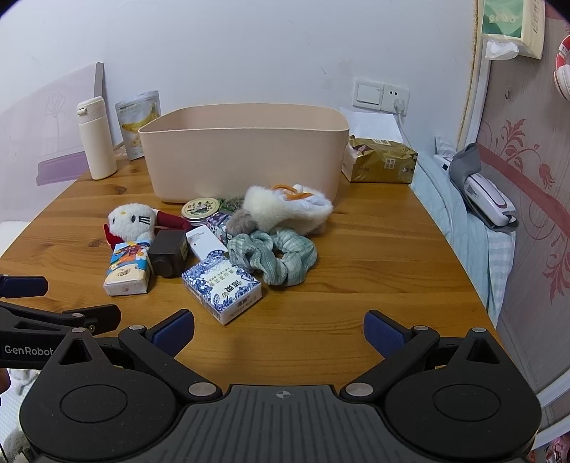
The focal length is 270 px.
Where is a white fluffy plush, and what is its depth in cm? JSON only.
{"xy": [289, 208], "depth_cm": 25.8}
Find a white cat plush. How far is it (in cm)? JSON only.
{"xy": [130, 221], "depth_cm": 27.2}
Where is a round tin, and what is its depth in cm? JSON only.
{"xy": [200, 210], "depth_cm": 32.4}
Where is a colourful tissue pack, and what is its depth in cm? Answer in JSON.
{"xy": [127, 267], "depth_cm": 23.6}
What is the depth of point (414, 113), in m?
0.672
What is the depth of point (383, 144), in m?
0.437
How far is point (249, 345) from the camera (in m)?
0.207
